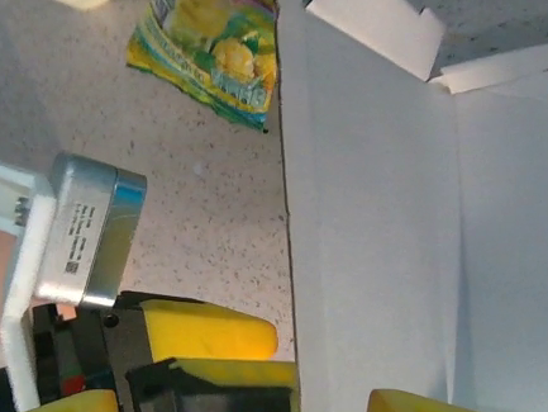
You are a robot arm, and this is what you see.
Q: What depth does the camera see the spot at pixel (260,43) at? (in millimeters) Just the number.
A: 291
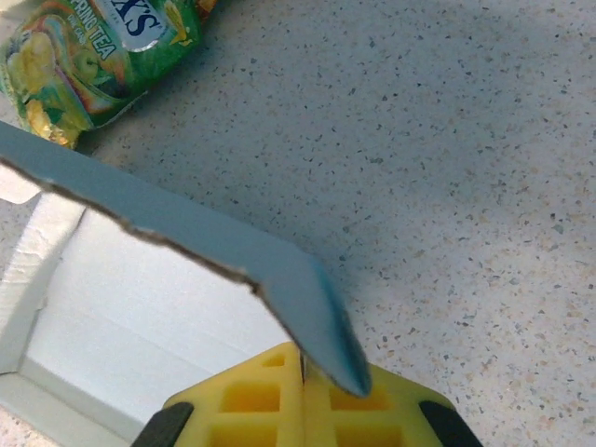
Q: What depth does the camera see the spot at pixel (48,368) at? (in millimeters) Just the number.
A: 256
